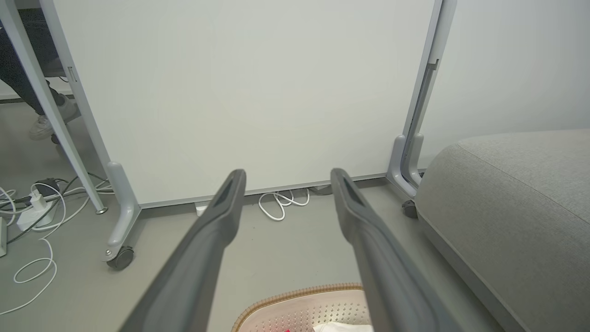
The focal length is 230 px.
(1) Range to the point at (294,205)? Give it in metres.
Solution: about 0.849 metres
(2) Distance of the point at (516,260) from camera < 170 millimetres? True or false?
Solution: false
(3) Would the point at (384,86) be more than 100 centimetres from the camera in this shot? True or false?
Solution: false
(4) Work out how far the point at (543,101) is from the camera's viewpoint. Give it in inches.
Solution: about 34.7 inches
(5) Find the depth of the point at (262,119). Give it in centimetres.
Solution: about 68.3 centimetres
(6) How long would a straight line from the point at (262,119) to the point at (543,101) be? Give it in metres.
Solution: about 1.156 metres
